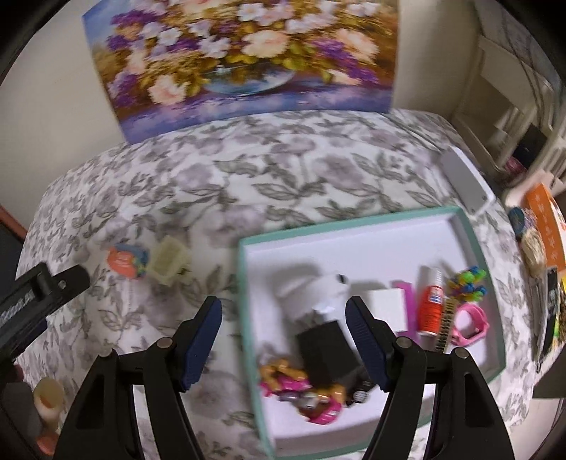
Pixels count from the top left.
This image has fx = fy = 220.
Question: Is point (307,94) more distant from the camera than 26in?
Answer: Nope

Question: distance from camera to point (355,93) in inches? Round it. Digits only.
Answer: 13

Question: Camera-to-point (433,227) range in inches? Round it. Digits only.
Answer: 9

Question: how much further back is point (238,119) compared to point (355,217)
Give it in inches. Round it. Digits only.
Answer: 4

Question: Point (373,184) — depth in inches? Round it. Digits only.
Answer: 11

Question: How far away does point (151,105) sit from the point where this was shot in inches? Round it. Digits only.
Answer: 12

